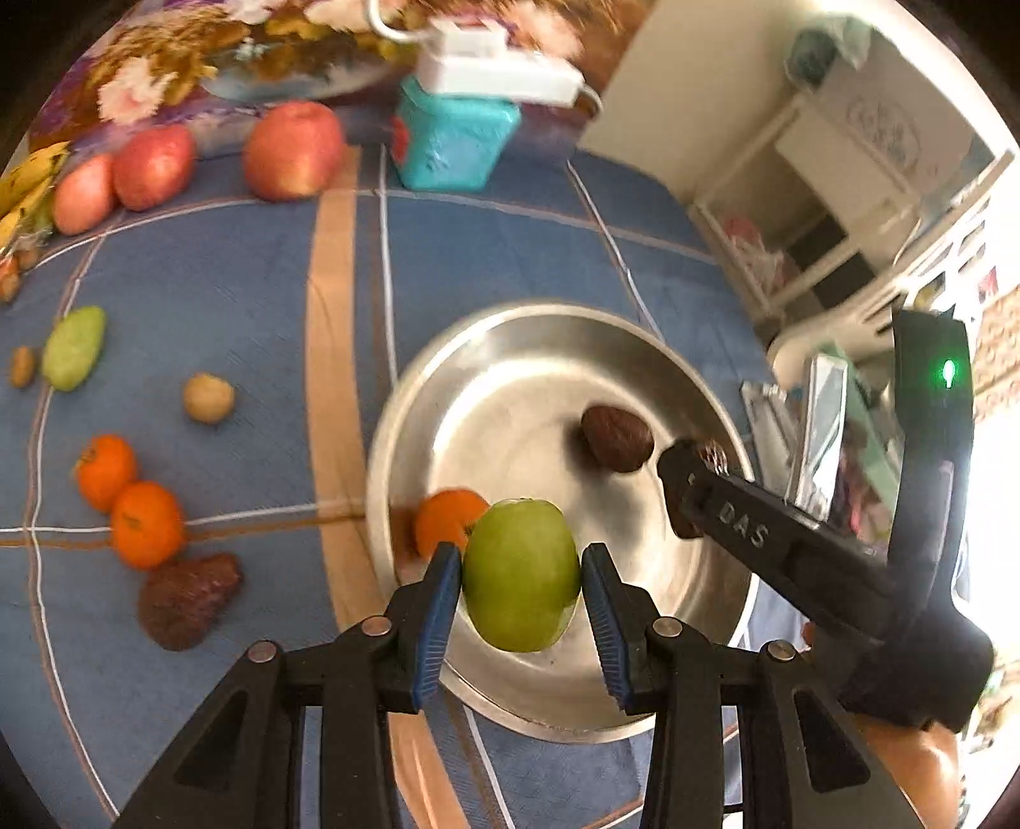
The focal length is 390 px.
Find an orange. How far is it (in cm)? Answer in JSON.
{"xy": [447, 520], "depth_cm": 15.6}
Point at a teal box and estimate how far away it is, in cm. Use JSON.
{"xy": [450, 144], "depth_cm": 21.4}
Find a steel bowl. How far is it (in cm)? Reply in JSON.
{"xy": [695, 383], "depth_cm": 24.0}
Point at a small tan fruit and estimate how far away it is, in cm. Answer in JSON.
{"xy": [209, 399], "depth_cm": 13.8}
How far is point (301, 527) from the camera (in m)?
0.155
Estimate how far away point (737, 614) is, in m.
0.194
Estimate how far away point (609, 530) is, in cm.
21.6
